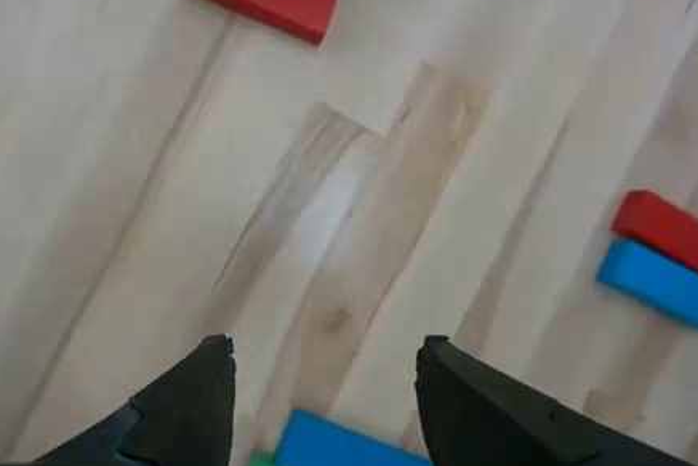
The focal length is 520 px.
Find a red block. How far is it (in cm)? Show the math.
Pixel: (653, 223)
Endpoints: (673, 259), (694, 216)
Apparent size = √((694 − 673)² + (259 − 216)²) = 48 px
Real size ≈ 2.7 cm
Distance = focal length × real size / apparent size = 520 × 2.7 / 48 = 29.2 cm
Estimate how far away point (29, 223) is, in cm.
26.3
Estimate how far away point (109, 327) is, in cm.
27.0
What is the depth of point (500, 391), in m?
0.079
